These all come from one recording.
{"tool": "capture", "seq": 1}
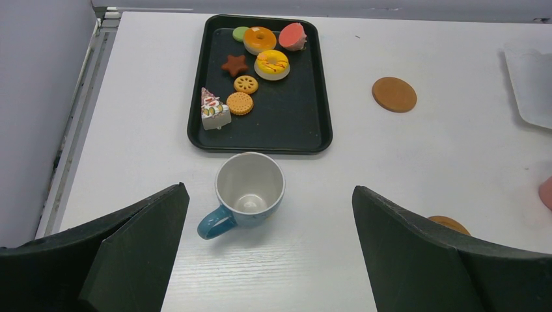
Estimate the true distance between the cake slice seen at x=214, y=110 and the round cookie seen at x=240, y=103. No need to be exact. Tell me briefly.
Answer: Around 6 centimeters.
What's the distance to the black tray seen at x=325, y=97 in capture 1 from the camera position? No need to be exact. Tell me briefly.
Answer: Depth: 52 centimeters.
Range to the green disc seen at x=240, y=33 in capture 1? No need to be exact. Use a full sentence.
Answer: The camera is 59 centimeters from the green disc seen at x=240, y=33 in capture 1.
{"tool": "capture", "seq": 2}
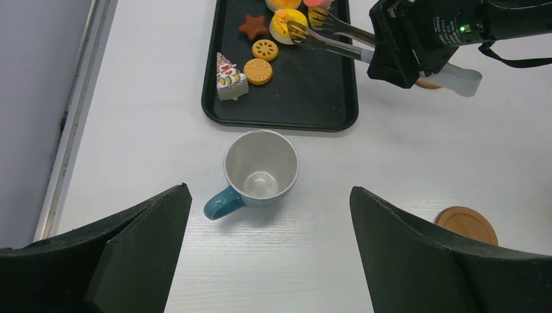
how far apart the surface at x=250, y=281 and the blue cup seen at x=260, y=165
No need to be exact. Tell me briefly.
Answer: About 15 centimeters.
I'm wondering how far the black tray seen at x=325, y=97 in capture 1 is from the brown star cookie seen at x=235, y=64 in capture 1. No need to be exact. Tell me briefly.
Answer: I get 18 centimeters.
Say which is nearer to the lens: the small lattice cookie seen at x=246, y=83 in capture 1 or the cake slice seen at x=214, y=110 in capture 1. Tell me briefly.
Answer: I'd say the cake slice.
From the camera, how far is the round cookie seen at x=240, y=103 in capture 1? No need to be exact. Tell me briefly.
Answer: Somewhere near 50 centimeters.
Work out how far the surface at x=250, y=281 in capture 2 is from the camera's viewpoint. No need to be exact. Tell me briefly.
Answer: The surface at x=250, y=281 in capture 2 sits about 36 centimeters away.
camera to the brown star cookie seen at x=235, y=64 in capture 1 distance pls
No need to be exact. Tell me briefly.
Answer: That's 54 centimeters.
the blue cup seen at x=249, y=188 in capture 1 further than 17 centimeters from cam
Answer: Yep.
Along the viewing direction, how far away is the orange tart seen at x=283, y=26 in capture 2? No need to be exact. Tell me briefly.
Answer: Depth: 48 centimeters.
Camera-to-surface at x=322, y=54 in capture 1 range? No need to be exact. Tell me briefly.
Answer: Depth: 60 centimeters.
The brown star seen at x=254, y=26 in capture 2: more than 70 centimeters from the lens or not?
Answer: Nope.
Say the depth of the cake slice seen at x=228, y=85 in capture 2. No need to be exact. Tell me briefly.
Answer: 42 centimeters from the camera.
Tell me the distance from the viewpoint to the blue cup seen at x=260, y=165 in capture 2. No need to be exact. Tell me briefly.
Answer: It's 38 centimeters away.
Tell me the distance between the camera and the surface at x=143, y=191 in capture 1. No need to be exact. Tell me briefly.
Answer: It's 42 centimeters away.
